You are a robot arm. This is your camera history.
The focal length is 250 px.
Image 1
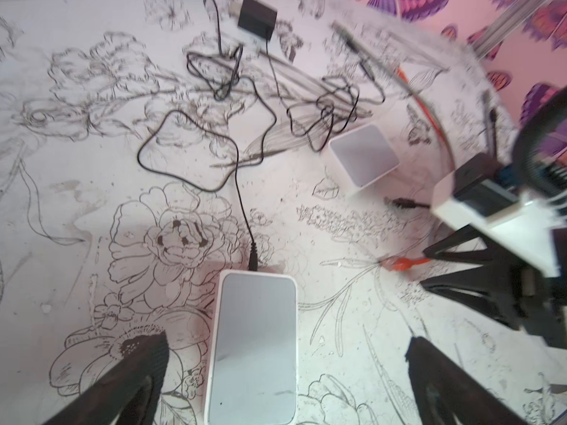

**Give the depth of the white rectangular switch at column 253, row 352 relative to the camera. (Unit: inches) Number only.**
7.5

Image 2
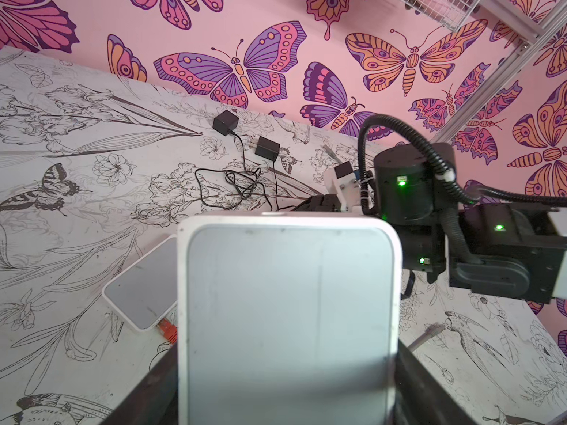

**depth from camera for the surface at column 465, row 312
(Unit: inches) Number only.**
19.8

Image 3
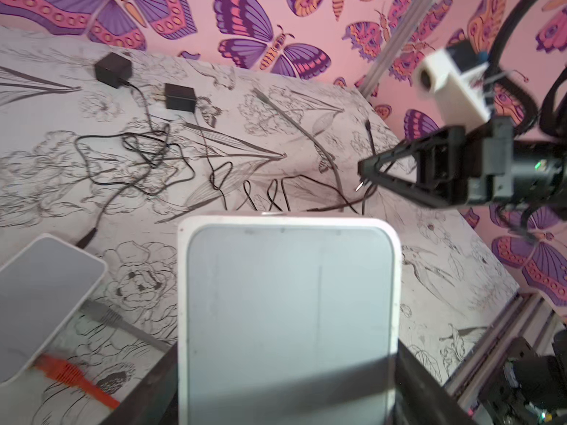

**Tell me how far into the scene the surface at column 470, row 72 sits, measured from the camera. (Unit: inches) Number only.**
8.6

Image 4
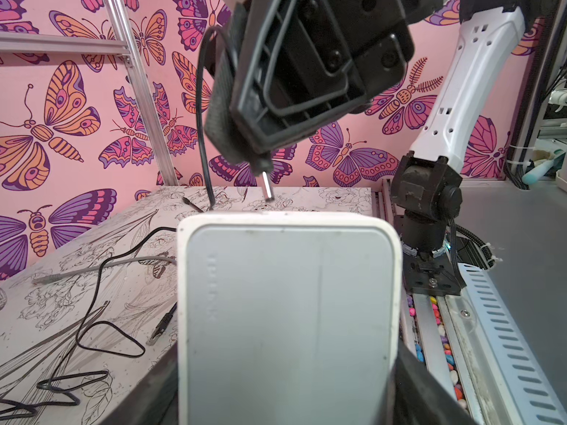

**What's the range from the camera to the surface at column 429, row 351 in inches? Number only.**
11.2

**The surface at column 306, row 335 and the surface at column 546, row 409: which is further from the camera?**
surface at column 546, row 409

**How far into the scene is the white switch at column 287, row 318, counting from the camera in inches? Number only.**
3.0

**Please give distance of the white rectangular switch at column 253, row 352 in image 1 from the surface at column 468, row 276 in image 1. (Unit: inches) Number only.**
7.6

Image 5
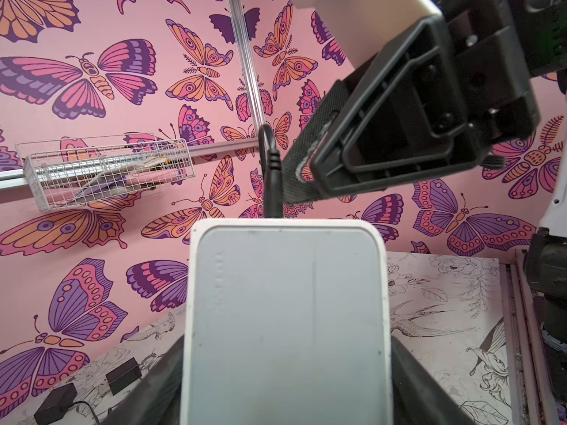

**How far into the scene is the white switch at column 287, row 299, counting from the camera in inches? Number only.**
3.5

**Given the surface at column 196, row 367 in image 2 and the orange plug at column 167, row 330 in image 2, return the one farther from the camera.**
orange plug at column 167, row 330 in image 2

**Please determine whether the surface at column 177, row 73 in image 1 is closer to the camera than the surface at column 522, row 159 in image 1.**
No.

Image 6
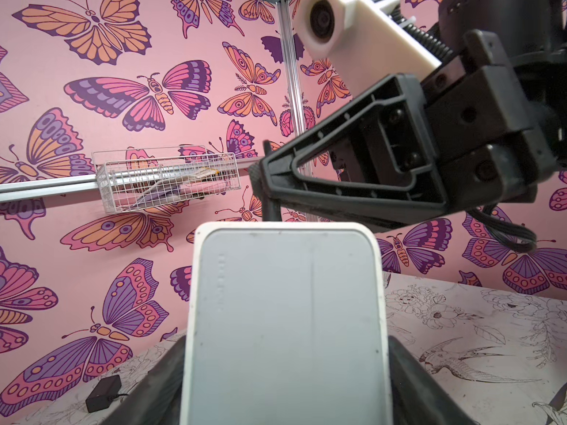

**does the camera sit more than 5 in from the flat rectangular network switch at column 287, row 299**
No.

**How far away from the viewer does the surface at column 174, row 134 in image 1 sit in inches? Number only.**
10.0

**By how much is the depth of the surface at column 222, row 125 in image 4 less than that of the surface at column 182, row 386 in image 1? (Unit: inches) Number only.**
4.1

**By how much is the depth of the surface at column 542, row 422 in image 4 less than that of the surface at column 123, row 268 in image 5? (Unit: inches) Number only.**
15.9

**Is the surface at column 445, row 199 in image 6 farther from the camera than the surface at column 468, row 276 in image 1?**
No.

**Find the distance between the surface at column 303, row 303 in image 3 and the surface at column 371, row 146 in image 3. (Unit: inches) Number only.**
26.0

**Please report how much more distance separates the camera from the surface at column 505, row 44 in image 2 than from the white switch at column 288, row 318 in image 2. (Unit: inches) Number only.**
23.4

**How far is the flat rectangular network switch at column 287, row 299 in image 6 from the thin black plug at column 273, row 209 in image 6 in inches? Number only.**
1.3

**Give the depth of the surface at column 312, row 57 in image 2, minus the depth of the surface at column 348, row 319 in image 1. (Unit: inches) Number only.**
13.3

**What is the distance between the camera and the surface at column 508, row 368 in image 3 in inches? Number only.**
15.5

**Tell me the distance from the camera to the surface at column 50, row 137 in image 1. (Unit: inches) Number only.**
8.3

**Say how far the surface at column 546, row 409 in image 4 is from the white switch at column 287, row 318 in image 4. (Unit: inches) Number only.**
12.4

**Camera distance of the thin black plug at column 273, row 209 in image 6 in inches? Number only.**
4.1

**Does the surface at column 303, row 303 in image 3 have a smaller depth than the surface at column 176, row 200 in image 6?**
Yes.

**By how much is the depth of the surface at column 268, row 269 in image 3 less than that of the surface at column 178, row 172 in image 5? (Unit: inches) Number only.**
19.9

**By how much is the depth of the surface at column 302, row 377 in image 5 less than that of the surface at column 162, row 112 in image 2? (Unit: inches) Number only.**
16.4

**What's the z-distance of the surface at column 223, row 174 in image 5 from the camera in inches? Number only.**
33.9

